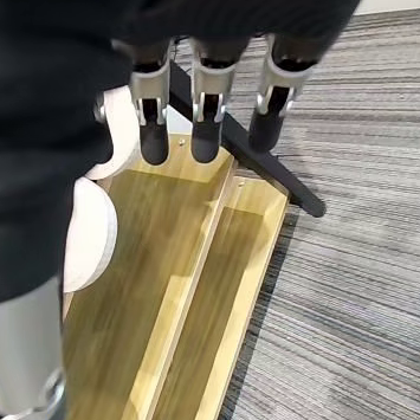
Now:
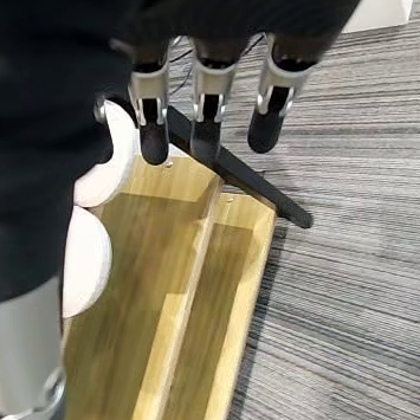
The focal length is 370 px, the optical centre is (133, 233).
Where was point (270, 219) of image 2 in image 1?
[281, 205]
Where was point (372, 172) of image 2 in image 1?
[391, 161]
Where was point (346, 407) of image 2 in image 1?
[344, 399]
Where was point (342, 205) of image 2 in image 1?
[357, 194]
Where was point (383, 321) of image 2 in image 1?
[391, 315]
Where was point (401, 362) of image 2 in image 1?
[405, 358]
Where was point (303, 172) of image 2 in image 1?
[319, 158]
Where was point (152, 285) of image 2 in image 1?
[156, 266]
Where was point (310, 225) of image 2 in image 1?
[322, 214]
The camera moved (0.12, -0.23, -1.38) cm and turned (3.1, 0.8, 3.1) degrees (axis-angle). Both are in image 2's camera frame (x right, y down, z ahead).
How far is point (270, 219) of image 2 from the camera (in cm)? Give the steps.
In image 1: (281, 205)
Lens distortion: small
Without the rotation = (281, 205) rotated by (-3.1, -0.8, -3.1) degrees = (273, 217)
Shift in x = 273 - 270 = 3 px, too small to triangulate
Depth by eye ≈ 59.6 cm
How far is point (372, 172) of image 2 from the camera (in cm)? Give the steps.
In image 1: (391, 161)
Lens distortion: small
Without the rotation = (391, 161) rotated by (-3.1, -0.8, -3.1) degrees = (377, 169)
Shift in x = 377 - 372 = 5 px, too small to triangulate
Depth by eye ≈ 59.5 cm
